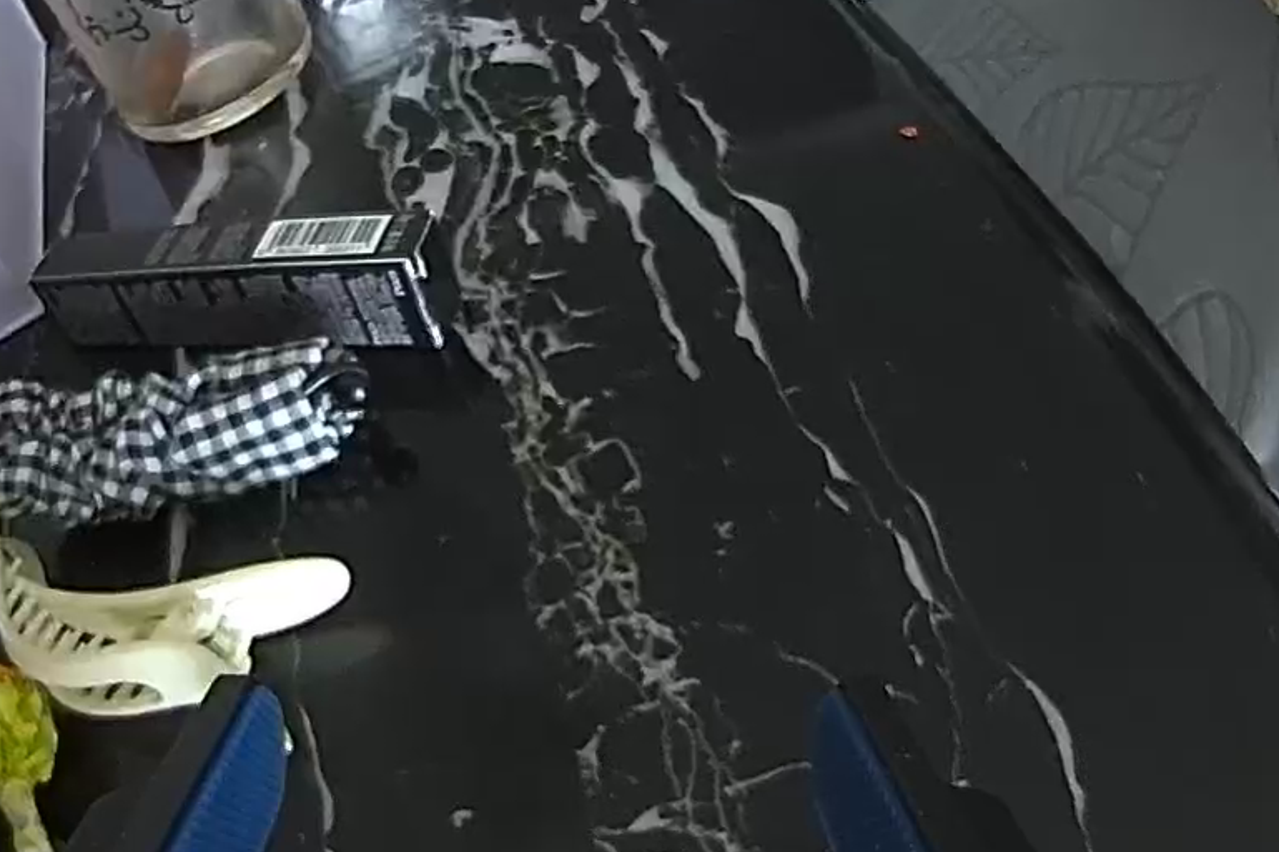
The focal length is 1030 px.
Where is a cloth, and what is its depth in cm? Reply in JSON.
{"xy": [122, 445], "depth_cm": 20.2}
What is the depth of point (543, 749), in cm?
16.6
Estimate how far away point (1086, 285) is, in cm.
20.1
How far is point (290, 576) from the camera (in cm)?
18.0
